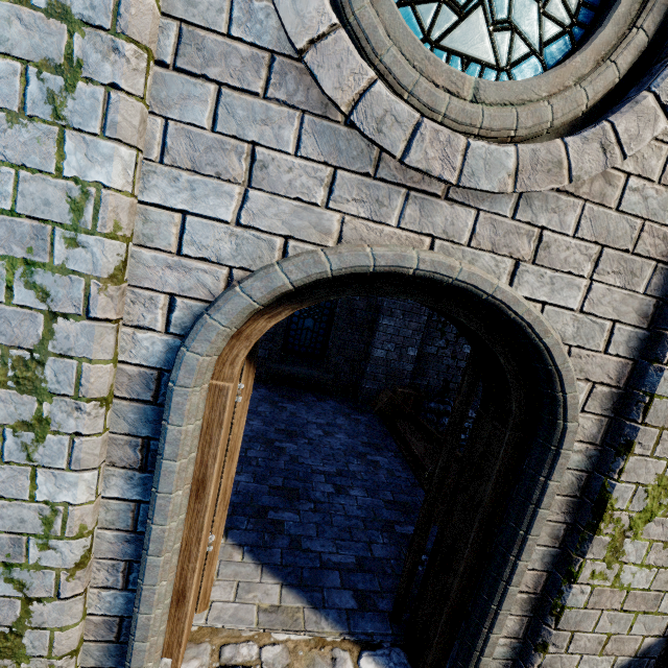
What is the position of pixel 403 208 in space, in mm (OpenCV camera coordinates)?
(340, -616, 1637)

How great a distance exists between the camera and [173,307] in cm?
160

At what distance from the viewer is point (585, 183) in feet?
5.66

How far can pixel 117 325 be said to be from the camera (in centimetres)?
154

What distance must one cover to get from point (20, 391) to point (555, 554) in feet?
10.5

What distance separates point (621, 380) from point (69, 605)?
3.32 meters

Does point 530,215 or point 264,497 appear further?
point 264,497

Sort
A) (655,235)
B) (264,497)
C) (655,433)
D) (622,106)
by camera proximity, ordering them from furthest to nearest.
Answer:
(264,497) → (655,433) → (655,235) → (622,106)

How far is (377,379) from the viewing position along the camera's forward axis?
24.7 ft

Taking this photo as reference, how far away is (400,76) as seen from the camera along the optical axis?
159cm

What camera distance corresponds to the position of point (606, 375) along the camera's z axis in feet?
6.50

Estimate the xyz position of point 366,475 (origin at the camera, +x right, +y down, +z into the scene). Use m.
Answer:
(0.48, 2.07, 4.88)

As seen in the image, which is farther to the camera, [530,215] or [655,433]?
[655,433]

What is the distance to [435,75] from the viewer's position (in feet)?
5.43

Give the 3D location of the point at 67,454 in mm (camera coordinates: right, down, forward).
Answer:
(-1252, 566, 1568)

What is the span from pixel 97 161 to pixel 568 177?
214 cm

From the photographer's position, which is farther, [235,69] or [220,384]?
[220,384]

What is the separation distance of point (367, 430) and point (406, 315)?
2.61m

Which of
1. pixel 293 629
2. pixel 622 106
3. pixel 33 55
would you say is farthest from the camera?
pixel 293 629

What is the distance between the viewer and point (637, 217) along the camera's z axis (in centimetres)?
180

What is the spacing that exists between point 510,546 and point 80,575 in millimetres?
2426

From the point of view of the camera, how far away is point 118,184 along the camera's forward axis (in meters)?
1.38

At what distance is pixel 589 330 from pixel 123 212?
2449 millimetres
